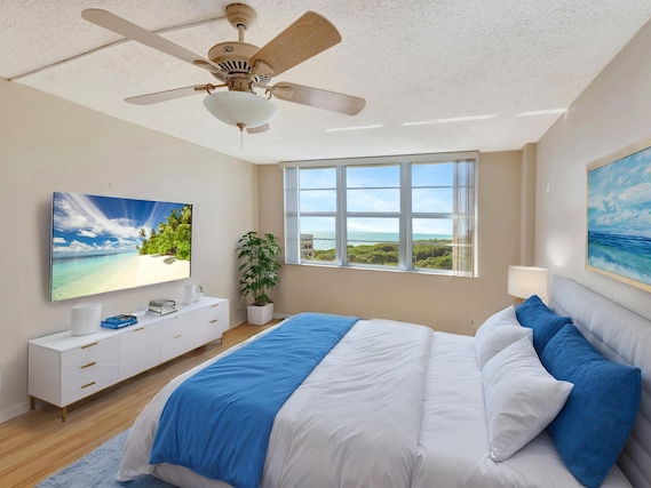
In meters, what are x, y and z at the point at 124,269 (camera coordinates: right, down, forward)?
(-1.93, 0.24, 3.21)

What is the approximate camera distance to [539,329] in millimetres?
2057

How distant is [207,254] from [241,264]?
0.75 metres

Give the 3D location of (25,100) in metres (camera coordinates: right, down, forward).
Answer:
(-2.25, -1.08, 2.53)

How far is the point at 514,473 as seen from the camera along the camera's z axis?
49.7 inches

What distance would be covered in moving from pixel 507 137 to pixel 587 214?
1.68 meters

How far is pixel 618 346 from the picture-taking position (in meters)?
1.50

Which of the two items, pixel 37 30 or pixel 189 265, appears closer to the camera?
pixel 37 30

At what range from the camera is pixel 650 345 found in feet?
4.22

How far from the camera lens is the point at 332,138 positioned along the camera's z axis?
373cm

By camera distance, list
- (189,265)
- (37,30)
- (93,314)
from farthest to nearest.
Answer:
(189,265), (93,314), (37,30)

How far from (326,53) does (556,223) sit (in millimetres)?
2454

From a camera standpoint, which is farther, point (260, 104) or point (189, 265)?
point (189, 265)

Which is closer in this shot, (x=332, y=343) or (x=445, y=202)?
(x=332, y=343)

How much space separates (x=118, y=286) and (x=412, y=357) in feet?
8.92

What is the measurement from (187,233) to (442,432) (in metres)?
3.39

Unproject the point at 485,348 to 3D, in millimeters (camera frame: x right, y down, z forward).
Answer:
(1039, 674, 2153)

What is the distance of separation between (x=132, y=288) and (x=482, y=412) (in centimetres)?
321

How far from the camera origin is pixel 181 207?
12.5 ft

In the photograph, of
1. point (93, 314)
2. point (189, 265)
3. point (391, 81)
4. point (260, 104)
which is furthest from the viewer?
point (189, 265)

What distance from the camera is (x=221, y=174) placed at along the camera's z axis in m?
4.56

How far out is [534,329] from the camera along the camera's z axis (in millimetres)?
2104

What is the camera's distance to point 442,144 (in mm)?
3923
